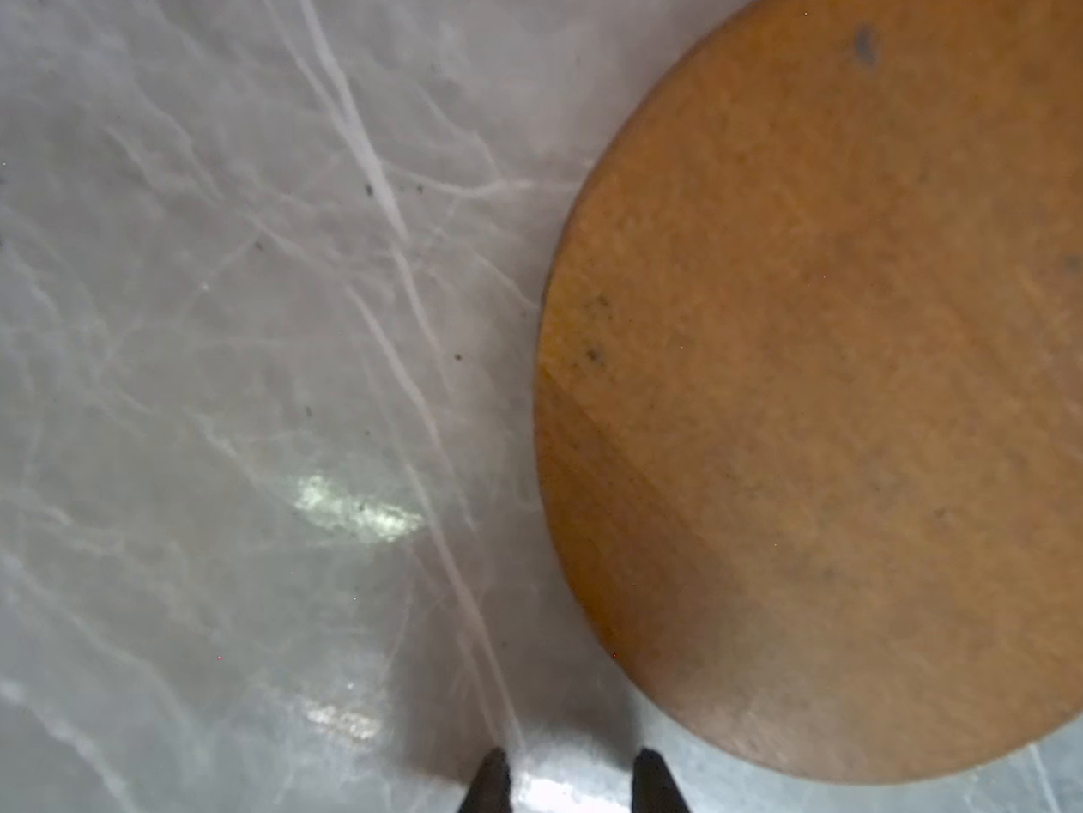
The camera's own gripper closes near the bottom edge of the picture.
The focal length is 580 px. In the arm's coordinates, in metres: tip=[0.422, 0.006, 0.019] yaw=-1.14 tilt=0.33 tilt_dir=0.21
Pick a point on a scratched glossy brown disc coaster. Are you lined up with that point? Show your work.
Scratched glossy brown disc coaster: pixel (905, 356)
Where the gripper would land: (565, 763)
Offset right in the picture ~ 0.048 m
Offset up in the picture ~ 0.065 m
Picture right, in the arm's axes = (cos(yaw), sin(yaw)) = (cos(-1.14), sin(-1.14)) = (0.418, -0.909)
Picture up, in the arm's axes = (-sin(yaw), cos(yaw)) = (0.909, 0.418)
Move = offset right * picture right + offset up * picture up = 0.048 * (0.418, -0.909) + 0.065 * (0.909, 0.418) = (0.079, -0.016) m
New position = tip + move = (0.422, 0.006) + (0.079, -0.016) = (0.501, -0.010) m
Length of the move = sqrt(0.079**2 + (-0.016)**2) = 0.081 m
Lined up (within 0.02 m)? 0.081 >= 0.02, so no
